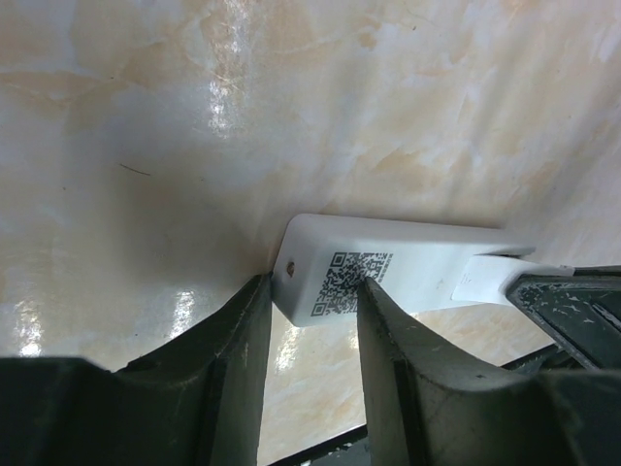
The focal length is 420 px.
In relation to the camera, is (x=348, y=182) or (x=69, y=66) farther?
(x=348, y=182)

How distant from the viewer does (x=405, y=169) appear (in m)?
0.161

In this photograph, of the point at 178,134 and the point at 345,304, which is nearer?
the point at 178,134

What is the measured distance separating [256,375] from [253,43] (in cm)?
8.6

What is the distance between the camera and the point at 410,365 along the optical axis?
0.075 m

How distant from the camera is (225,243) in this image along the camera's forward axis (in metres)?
0.133

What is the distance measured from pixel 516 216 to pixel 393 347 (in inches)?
7.15

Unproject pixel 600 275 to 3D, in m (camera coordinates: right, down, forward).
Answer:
(0.139, 0.020, 0.199)

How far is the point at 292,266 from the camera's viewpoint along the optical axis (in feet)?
0.466

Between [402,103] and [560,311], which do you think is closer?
[402,103]

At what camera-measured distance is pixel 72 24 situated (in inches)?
3.29

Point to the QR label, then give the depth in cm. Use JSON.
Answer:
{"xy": [349, 277], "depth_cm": 14.4}

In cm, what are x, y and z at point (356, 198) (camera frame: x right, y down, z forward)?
(1.7, -1.3, 15.5)

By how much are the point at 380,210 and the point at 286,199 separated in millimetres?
46

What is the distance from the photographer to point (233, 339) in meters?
0.089

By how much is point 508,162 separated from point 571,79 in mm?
46

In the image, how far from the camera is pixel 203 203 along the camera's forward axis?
122mm

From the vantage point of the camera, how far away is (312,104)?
0.124m
